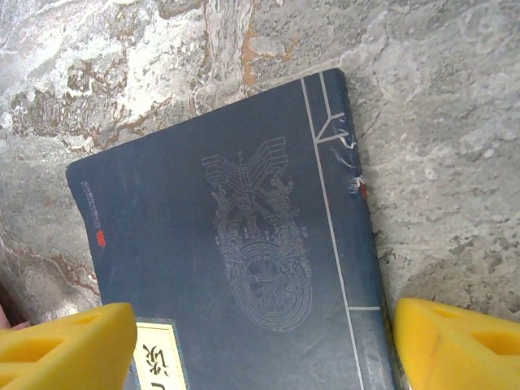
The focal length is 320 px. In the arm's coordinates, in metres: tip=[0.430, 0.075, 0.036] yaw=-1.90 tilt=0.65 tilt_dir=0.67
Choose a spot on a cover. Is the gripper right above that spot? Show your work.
Cover: pixel (227, 244)
Spot straight below the gripper: (284, 300)
Gap right in the image ≈ -0.022 m
Gap up in the image ≈ 0.017 m
Image right, in the arm's axes = (cos(yaw), sin(yaw)) = (cos(-1.90), sin(-1.90)) = (-0.323, -0.946)
Image up, in the arm's axes = (-sin(yaw), cos(yaw)) = (0.946, -0.323)
Move = gap right × image right + gap up × image up = -0.022 × (-0.323, -0.946) + 0.017 × (0.946, -0.323) = (0.023, 0.015) m
Goal = tip + move = (0.430, 0.075) + (0.023, 0.015) = (0.453, 0.090) m
Distance to move = √(0.023² + 0.015²) = 0.027 m
Lined up (within 0.02 m)? 0.027 ≥ 0.02, so no
